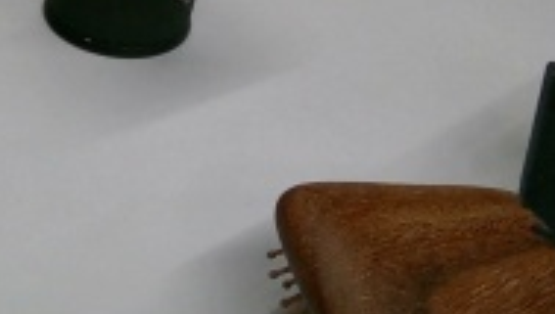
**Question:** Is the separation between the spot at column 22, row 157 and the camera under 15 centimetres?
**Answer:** no

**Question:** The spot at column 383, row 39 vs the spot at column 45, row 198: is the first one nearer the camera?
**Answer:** no

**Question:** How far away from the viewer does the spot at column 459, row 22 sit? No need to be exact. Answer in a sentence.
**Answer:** It's about 45 centimetres away.

